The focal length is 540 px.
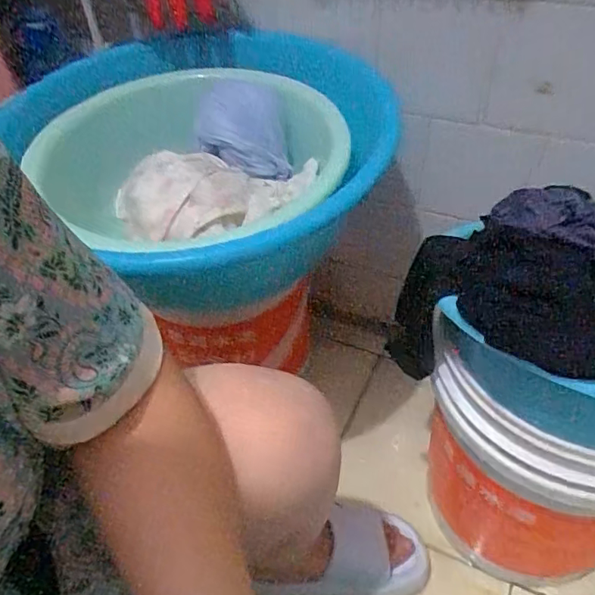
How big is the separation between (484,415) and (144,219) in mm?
417

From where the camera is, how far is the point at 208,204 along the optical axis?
1.938ft

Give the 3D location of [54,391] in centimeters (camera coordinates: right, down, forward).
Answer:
(-12.4, 4.8, 27.4)

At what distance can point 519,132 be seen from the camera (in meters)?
0.712

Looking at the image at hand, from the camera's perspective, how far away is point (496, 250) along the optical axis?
0.553 metres

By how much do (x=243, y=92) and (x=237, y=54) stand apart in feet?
0.327

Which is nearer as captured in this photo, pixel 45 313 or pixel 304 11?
pixel 45 313

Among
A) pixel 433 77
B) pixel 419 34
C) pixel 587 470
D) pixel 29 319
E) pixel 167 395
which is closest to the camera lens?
pixel 29 319

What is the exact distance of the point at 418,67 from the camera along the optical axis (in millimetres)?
703

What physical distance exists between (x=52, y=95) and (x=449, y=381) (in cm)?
63.6

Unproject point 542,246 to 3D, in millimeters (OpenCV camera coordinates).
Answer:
(250, -52, 547)

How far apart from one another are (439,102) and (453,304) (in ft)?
1.263

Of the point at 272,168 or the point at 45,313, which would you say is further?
the point at 272,168

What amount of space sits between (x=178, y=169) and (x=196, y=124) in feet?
0.371

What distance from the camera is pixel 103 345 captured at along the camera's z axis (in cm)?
29.6

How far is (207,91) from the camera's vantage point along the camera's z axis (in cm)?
70.6

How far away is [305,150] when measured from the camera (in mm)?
662

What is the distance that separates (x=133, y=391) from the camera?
0.997 feet

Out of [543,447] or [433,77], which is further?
[433,77]

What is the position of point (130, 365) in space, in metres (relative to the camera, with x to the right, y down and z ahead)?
(-0.095, 0.038, 0.304)

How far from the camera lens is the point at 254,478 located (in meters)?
0.367

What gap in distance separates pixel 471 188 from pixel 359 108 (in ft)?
0.841

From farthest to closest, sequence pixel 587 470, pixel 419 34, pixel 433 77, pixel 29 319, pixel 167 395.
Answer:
pixel 433 77, pixel 419 34, pixel 587 470, pixel 167 395, pixel 29 319
